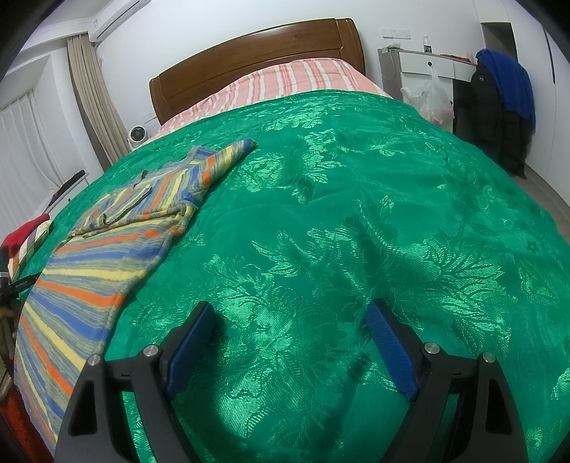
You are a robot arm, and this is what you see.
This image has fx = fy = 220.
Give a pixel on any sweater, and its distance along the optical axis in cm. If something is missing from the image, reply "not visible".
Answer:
(105, 241), 20.5 cm
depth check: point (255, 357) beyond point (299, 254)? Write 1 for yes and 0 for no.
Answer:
0
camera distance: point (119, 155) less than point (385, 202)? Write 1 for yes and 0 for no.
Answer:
0
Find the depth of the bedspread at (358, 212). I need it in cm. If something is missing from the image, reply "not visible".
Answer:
13.9 cm
